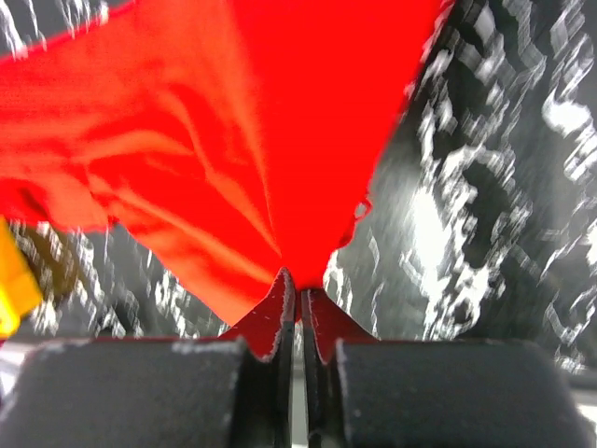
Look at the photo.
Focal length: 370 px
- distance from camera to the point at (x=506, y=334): 34.6 cm.
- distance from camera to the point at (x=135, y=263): 46.8 cm.
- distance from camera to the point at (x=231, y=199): 35.2 cm.
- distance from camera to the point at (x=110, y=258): 47.9 cm.
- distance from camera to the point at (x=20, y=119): 37.6 cm.
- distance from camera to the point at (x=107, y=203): 40.5 cm.
